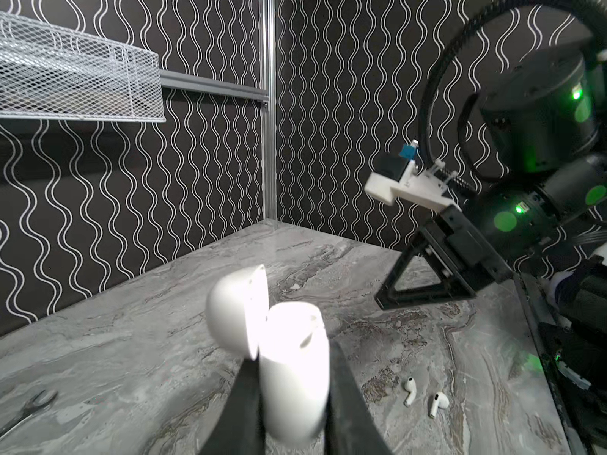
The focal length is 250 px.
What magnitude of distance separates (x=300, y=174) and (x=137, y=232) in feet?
1.654

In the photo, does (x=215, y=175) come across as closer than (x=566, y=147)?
No

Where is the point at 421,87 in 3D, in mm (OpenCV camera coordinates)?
(284, -319, 605)

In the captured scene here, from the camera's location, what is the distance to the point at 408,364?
376 mm

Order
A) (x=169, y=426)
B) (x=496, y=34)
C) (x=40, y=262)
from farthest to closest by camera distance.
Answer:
1. (x=496, y=34)
2. (x=40, y=262)
3. (x=169, y=426)

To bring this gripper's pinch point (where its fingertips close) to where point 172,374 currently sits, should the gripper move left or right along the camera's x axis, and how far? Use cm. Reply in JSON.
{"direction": "left", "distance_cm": 17.3}

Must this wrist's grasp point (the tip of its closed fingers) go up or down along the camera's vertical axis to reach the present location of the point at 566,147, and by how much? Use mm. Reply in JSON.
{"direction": "up", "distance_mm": 96}

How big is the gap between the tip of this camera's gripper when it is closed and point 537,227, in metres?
0.222

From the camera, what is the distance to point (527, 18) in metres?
0.480

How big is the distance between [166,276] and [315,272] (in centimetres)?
32.9

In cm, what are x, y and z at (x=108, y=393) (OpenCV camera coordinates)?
(-24.1, 19.1, 32.1)

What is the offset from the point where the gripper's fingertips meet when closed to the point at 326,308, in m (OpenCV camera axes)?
(0.044, 0.093, 0.385)

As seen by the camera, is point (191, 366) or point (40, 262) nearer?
point (191, 366)

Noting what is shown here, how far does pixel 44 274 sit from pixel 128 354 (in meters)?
0.245

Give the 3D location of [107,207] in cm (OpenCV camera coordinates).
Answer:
(-40.8, -4.0, 51.9)

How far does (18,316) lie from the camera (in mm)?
434

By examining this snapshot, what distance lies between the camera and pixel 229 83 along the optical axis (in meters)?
0.680

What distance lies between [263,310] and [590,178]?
256 mm

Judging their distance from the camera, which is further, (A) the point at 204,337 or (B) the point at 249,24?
(B) the point at 249,24

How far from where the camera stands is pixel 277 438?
0.071 metres

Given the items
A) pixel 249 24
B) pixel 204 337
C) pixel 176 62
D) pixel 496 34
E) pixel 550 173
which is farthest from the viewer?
pixel 249 24

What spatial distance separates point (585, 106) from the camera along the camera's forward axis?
0.526 feet

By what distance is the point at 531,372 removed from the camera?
0.372m

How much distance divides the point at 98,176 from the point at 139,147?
100 mm

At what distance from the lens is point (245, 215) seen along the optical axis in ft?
2.859

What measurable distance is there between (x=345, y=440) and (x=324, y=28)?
85.1 centimetres

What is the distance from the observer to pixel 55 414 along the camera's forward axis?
0.973 ft
